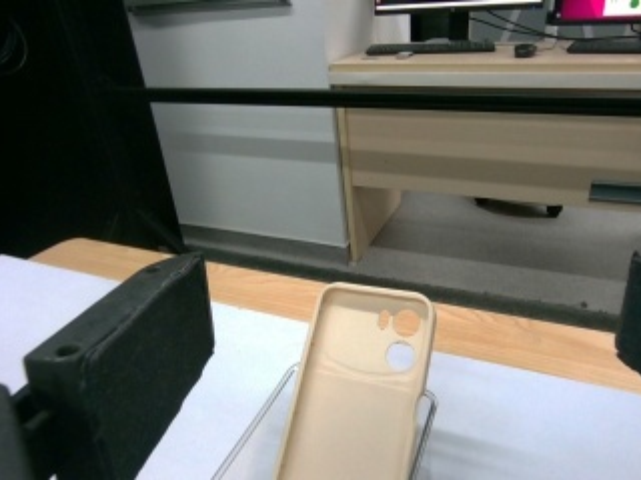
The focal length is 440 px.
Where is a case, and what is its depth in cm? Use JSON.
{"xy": [357, 391], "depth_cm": 27.1}
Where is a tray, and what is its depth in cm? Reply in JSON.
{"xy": [253, 441], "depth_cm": 32.2}
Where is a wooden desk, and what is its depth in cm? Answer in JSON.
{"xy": [535, 149], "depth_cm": 128.9}
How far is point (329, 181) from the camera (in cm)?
158.0
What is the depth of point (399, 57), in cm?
139.2
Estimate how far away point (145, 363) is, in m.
0.069
